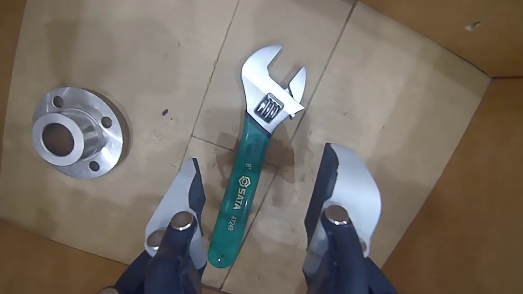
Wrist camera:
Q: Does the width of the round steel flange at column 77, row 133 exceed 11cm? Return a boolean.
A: false
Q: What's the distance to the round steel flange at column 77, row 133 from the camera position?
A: 12.2cm
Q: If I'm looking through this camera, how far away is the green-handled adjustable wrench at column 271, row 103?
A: 13.9cm
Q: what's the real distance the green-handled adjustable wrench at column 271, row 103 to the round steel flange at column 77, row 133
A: 10.7cm
